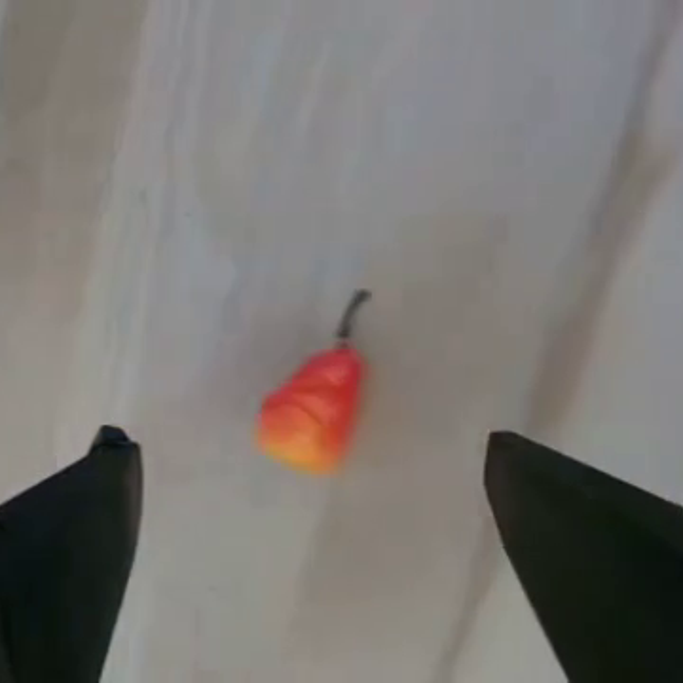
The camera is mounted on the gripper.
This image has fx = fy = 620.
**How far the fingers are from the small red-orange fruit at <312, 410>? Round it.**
2 inches.

